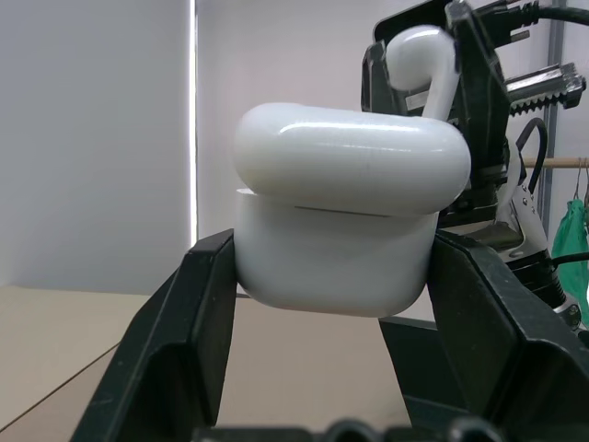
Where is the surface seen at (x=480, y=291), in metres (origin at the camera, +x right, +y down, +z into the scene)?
(0.035, 0.013, 0.067)

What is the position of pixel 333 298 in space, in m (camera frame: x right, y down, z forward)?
(0.010, 0.018, 0.089)

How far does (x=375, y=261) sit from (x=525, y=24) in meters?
0.132

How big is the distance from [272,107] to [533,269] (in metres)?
0.271

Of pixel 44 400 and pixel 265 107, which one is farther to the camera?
pixel 44 400

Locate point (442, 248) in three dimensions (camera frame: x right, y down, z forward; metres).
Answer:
(0.035, 0.006, 0.084)

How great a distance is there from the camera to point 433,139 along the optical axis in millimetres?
70

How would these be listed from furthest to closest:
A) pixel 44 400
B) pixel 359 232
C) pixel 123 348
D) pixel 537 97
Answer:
pixel 44 400
pixel 537 97
pixel 359 232
pixel 123 348

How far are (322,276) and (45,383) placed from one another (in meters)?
0.479

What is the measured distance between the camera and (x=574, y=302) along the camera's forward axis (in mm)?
285

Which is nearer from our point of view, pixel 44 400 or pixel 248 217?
pixel 248 217

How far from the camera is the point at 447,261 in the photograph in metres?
0.081

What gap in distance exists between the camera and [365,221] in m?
0.084

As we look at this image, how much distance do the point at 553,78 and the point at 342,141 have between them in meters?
0.107

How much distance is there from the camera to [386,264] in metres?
0.086

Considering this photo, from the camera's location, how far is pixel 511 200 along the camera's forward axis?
0.234 m

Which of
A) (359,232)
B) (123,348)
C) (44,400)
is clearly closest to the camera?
(123,348)

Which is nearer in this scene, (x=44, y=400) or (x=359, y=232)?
(x=359, y=232)

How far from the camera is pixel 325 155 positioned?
0.227 feet

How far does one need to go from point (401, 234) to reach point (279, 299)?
3.4cm

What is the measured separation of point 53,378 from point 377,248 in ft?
1.636

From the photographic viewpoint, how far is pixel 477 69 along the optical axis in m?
0.122

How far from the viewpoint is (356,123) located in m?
0.071
